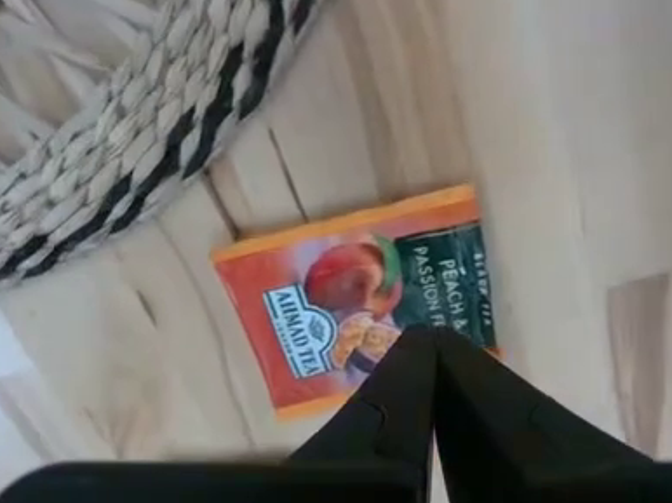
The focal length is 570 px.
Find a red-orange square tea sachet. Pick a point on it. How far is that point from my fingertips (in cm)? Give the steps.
Where the fingertips would meet: pixel (430, 341), depth: about 10.9 cm
Red-orange square tea sachet: pixel (376, 270), depth: about 15.8 cm
Ahead = object depth - fingertip depth = 15.8 - 10.9 = 4.9 cm
Right of the fingertips: about -1.0 cm
Down from the fingertips: about -1.1 cm
Distance = sqrt(ahead^2 + right^2 + down^2) = sqrt(4.9^2 + (-1.0)^2 + (-1.1)^2) = 5.1 cm
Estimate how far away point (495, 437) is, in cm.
6.6
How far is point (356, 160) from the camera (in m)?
0.15
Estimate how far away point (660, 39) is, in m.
0.14
